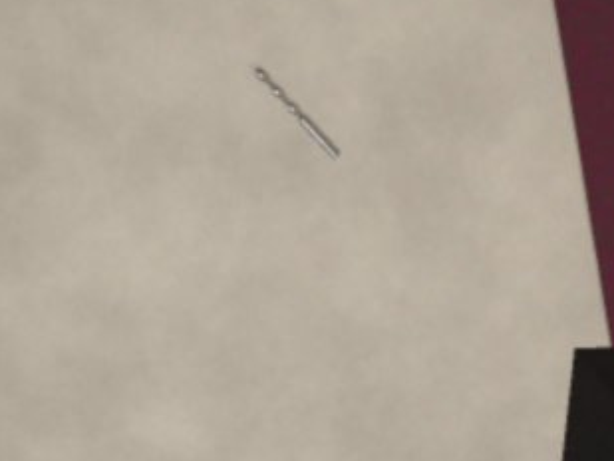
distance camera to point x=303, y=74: 0.377 meters.
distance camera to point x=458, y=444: 0.439 meters.
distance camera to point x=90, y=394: 0.419 meters.
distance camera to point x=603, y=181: 1.172 meters.
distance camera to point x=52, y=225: 0.392 meters.
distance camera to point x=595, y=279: 0.415 meters.
